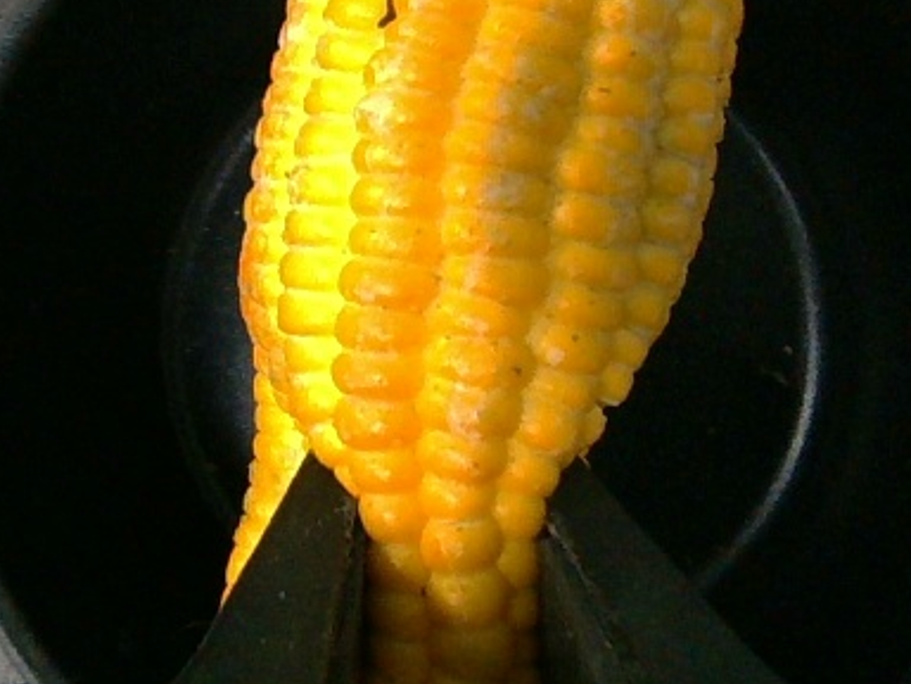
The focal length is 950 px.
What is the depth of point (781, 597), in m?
0.181
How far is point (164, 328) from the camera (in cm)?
22.6
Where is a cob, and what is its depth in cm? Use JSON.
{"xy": [499, 93], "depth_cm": 8.4}
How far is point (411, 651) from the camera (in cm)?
8.0
